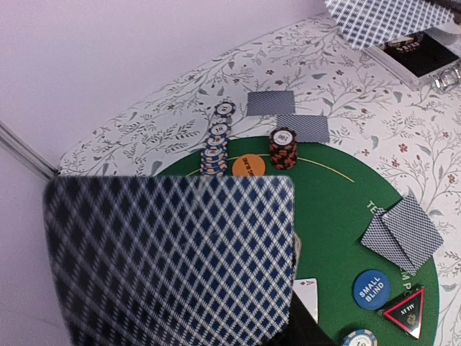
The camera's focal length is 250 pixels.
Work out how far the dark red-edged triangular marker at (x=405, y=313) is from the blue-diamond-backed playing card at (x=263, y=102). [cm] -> 39.0 cm.
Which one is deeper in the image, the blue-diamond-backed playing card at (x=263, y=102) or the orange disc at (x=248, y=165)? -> The blue-diamond-backed playing card.
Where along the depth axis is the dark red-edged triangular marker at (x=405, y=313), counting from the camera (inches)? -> 7.7 in.
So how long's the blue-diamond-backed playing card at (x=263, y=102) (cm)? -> 8.2 cm.
